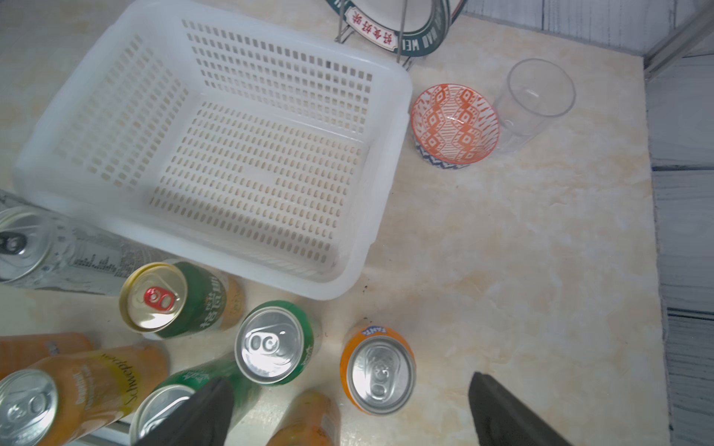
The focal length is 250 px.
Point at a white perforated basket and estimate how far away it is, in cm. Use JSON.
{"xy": [216, 138], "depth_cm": 36.7}
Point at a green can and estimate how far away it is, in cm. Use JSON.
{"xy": [279, 338], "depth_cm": 19.9}
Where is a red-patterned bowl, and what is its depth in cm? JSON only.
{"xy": [454, 119], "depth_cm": 37.0}
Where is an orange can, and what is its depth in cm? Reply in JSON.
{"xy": [75, 392], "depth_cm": 19.2}
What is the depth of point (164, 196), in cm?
34.0
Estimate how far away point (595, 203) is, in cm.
36.2
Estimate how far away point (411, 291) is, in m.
0.32
